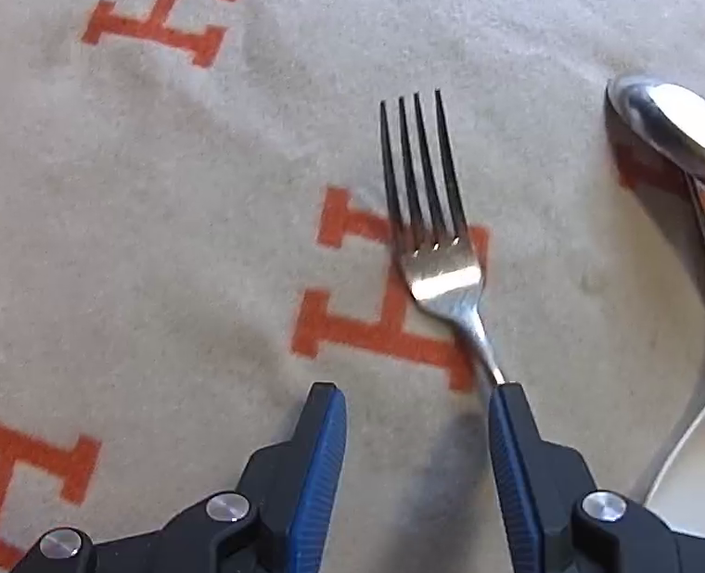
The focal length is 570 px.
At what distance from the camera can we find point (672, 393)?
0.476ft

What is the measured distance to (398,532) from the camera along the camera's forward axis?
126mm

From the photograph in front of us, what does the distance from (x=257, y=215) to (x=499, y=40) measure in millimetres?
100

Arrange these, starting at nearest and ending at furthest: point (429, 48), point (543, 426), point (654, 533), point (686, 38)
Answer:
point (654, 533) < point (543, 426) < point (429, 48) < point (686, 38)

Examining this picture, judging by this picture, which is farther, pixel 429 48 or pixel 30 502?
pixel 429 48

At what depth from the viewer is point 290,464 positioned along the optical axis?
99mm

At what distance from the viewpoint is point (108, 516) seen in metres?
0.12

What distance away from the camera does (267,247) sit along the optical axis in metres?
0.14

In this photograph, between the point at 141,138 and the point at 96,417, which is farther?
the point at 141,138

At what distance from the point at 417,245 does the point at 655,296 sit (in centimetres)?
7.5

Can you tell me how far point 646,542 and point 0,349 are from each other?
0.469 ft

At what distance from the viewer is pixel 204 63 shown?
15.4 centimetres

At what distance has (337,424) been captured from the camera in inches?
4.77

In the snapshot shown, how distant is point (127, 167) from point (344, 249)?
0.06m

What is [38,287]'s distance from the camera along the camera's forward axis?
5.12 inches

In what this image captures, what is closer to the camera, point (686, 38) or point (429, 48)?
point (429, 48)

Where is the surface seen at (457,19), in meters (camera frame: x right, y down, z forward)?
(0.033, -0.089, 0.172)

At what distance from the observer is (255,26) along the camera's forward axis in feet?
0.52

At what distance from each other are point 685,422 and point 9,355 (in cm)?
18.5

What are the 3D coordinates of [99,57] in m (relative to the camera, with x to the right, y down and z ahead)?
(-0.078, -0.066, 0.150)

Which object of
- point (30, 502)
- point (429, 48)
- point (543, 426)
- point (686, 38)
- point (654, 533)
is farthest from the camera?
point (686, 38)

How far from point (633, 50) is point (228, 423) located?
18.6 centimetres

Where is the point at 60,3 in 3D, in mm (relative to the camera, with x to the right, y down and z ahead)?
(-99, -90, 153)
